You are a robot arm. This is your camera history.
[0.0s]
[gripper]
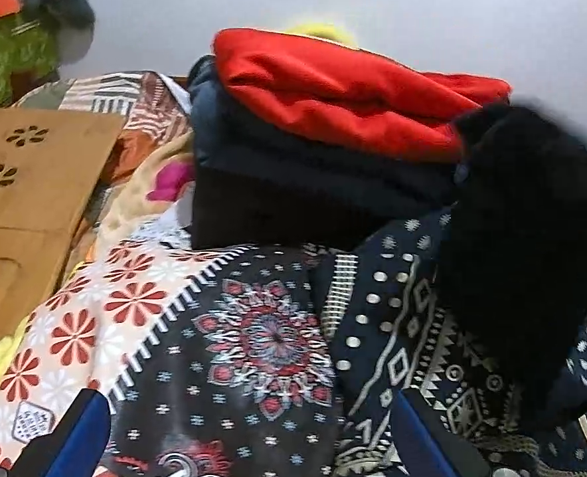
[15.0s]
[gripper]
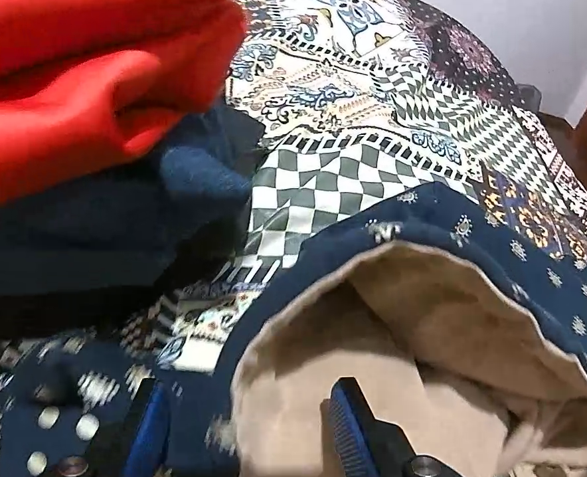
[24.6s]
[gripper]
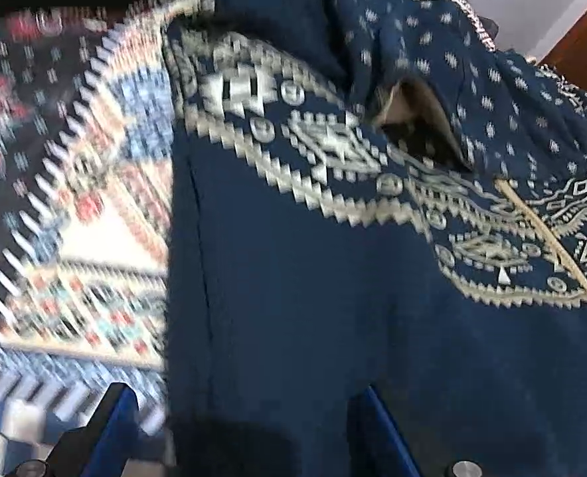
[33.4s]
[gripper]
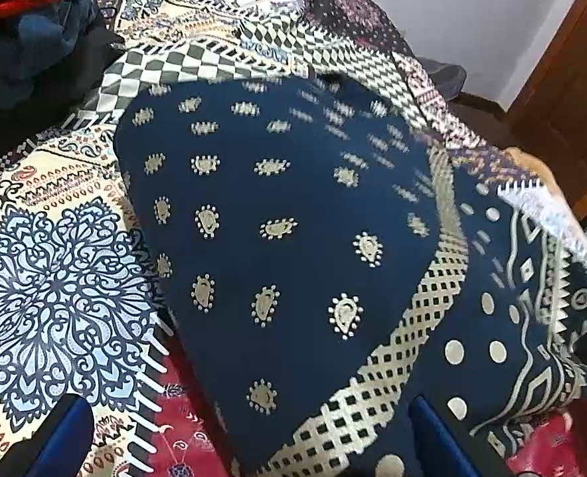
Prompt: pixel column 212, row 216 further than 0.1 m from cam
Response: yes

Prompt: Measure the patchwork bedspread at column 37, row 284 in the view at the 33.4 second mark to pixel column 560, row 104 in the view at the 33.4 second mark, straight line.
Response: 2.192 m

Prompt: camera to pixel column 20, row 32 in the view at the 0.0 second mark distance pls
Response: 1.013 m

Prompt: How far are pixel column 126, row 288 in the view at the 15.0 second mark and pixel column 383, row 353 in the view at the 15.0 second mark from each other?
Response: 0.112 m

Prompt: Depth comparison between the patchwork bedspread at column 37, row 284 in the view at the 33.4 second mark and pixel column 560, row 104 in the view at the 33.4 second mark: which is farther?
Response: pixel column 560, row 104 in the view at the 33.4 second mark

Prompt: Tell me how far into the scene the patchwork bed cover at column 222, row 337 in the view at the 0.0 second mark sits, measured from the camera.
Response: 0.251 m

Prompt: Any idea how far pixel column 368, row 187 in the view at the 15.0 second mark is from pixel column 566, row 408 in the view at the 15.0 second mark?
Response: 0.171 m

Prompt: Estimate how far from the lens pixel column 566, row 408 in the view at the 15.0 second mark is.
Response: 0.122 m

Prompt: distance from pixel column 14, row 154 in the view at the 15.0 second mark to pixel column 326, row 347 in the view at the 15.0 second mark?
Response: 0.112 m

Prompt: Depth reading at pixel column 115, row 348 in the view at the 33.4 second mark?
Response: 0.157 m

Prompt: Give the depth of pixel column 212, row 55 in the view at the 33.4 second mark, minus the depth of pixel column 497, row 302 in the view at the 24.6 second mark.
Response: 0.172 m

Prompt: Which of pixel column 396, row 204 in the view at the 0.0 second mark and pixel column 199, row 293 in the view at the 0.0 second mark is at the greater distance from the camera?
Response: pixel column 396, row 204 in the view at the 0.0 second mark

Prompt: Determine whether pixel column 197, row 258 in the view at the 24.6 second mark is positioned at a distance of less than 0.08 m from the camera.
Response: no

